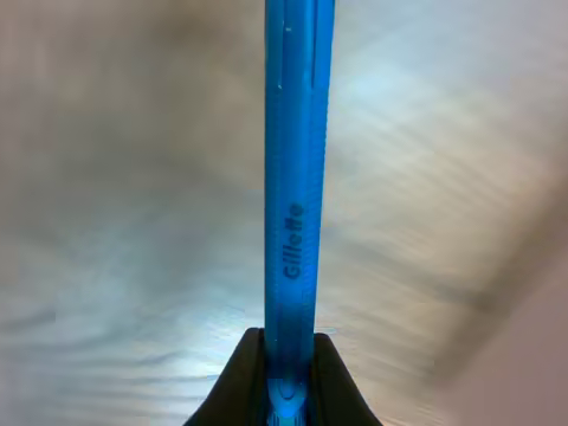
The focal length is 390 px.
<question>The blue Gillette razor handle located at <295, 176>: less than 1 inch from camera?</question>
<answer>No</answer>
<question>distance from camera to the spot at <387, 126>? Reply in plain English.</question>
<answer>The depth of the spot at <387, 126> is 6.5 inches.</answer>
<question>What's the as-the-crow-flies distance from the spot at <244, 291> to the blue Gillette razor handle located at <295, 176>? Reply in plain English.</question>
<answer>Straight-line distance, the spot at <244, 291> to the blue Gillette razor handle located at <295, 176>: 5.3 inches.</answer>
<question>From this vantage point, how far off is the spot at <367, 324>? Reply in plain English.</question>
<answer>From where the picture was taken, the spot at <367, 324> is about 7.7 inches away.</answer>
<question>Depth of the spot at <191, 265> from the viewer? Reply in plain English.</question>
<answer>Judging by eye, the spot at <191, 265> is 7.0 inches from the camera.</answer>
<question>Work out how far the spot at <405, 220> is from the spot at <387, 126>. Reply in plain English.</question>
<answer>Straight-line distance, the spot at <405, 220> to the spot at <387, 126>: 1.8 inches.</answer>
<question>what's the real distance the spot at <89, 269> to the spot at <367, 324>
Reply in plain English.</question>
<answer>The distance of the spot at <89, 269> from the spot at <367, 324> is about 5.4 inches.</answer>
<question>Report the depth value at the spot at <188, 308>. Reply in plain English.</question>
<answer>The spot at <188, 308> sits 7.3 inches from the camera.</answer>
